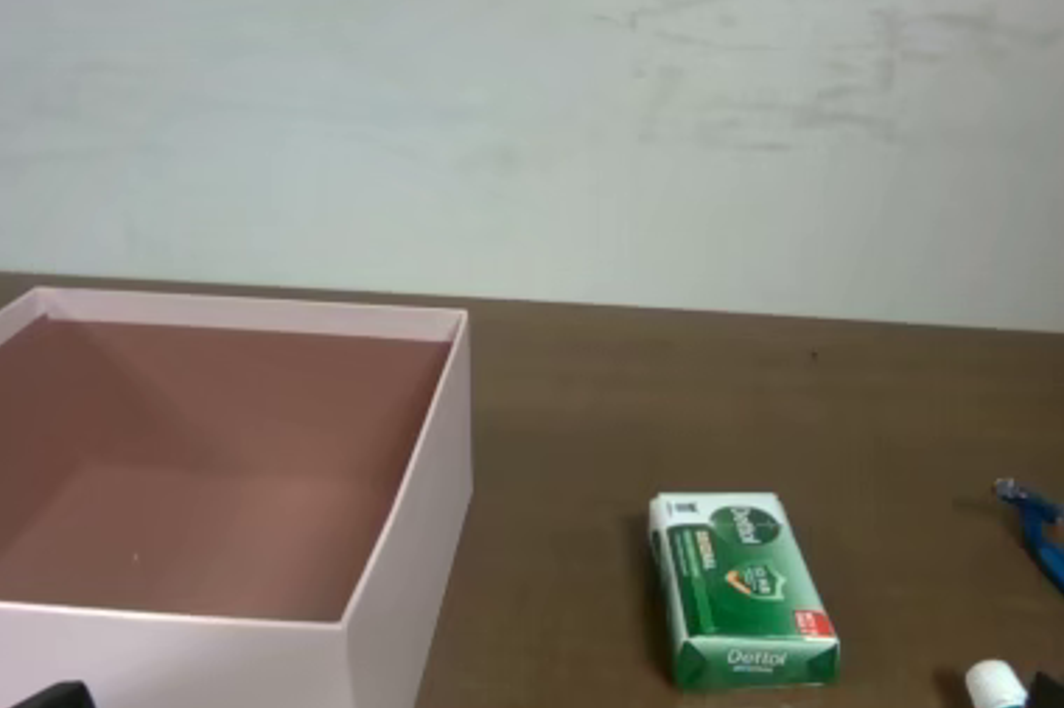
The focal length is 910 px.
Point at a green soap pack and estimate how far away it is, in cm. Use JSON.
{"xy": [751, 625], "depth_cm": 31.5}
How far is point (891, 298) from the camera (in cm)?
60.9
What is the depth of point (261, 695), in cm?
22.7
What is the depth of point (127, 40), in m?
0.576
